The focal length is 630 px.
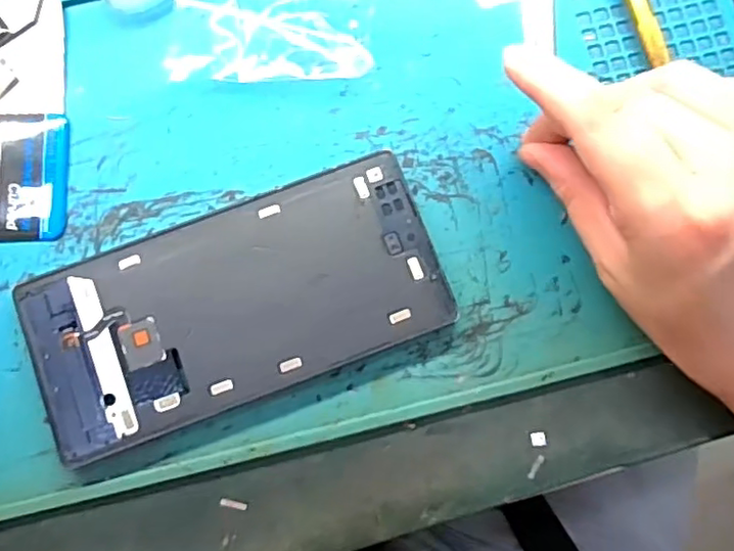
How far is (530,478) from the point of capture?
25.9cm

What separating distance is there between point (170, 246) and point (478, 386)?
13.7 cm

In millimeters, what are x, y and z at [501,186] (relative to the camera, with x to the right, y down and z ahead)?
(56, -39, 271)

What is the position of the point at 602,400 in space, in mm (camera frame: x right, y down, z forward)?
(93, 49, 265)

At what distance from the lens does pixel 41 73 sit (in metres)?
0.26

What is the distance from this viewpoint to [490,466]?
0.26 metres

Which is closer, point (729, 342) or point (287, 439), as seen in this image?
point (729, 342)

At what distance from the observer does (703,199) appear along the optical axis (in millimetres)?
196

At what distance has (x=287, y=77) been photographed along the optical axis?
10.46 inches

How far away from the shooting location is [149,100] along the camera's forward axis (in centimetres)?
26.2

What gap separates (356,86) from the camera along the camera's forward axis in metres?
0.27

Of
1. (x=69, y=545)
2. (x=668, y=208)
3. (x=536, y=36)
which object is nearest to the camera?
(x=668, y=208)

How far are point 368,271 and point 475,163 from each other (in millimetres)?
68

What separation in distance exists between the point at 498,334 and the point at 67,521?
0.605ft

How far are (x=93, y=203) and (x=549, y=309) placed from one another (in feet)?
0.64

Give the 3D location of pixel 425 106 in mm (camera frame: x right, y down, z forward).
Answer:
(25, -74, 273)

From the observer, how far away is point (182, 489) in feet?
0.81

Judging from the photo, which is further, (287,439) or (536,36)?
(536,36)

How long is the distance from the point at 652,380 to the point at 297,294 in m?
0.15

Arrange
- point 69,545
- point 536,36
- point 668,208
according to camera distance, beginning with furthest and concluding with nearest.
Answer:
point 536,36
point 69,545
point 668,208

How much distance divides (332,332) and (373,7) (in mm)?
141

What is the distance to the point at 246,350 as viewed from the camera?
0.25 m

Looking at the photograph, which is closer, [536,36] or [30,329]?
[30,329]
